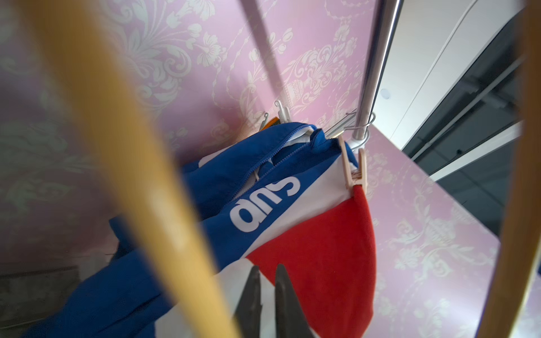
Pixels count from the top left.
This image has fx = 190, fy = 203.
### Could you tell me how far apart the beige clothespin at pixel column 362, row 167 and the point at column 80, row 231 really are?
About 23.6 inches.

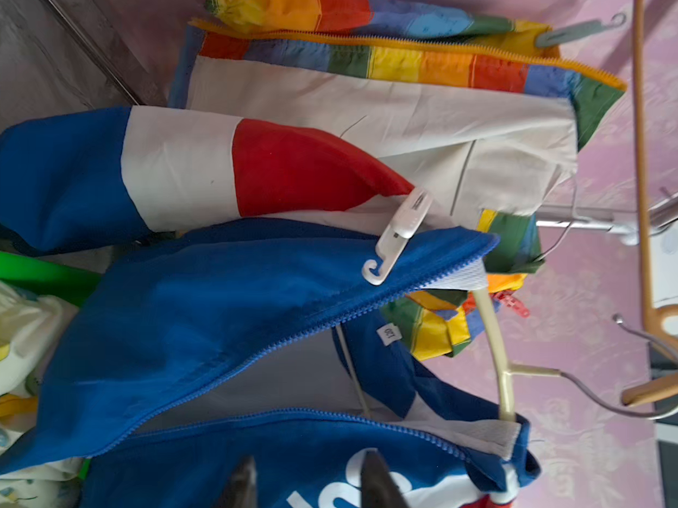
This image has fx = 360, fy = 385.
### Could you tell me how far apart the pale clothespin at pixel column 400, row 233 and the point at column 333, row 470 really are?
About 6.3 inches.

